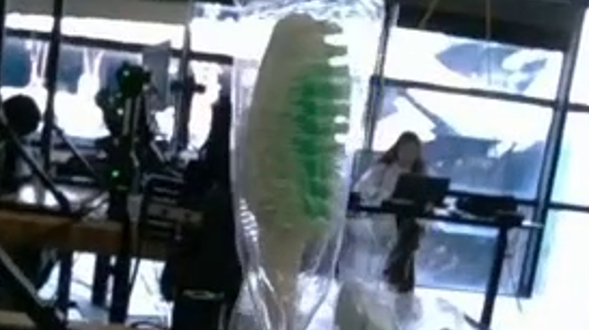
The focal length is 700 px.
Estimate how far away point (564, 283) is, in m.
4.78
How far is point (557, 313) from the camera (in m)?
4.54
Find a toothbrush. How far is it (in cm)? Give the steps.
Location: (298, 111)
Opposite edges: (242, 176), (338, 184)
Size in pixels = √((338 - 242)² + (184 - 176)²) = 96 px
Actual size ≈ 1.6 cm
Depth = focal length × actual size / size in pixels = 700 × 1.6 / 96 = 11.7 cm
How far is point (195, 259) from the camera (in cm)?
73.8
